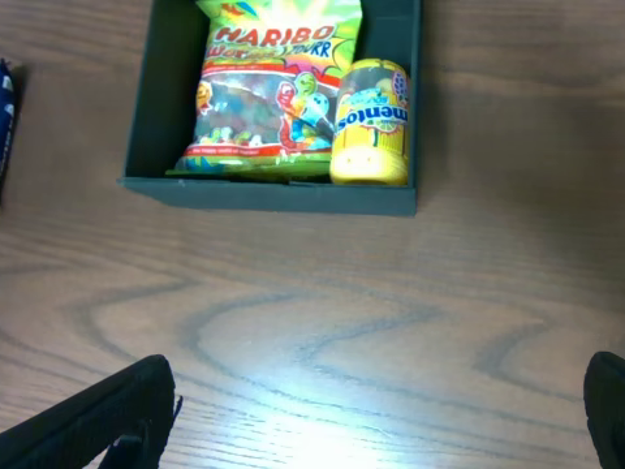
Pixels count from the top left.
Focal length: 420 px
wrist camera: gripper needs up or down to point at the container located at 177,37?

up

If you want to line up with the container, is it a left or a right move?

left

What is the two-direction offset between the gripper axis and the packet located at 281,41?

left: 3.1 in, up: 2.8 in

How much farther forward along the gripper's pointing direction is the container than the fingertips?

11.8 in

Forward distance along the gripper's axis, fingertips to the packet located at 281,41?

12.5 in

